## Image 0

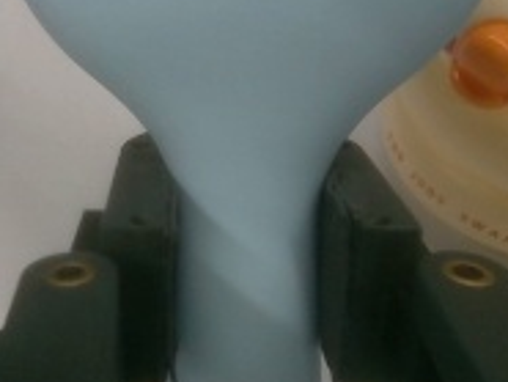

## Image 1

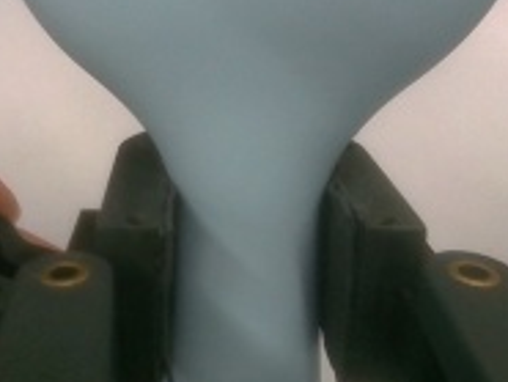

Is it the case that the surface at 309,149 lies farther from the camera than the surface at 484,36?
no
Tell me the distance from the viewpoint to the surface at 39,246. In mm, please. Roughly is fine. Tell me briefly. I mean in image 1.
133 mm.
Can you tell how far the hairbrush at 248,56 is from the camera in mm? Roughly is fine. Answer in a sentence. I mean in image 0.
The hairbrush at 248,56 sits about 79 mm away.
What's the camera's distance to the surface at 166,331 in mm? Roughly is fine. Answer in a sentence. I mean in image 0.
The depth is 77 mm.
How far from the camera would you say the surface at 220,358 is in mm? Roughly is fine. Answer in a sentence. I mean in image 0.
I'd say 89 mm.
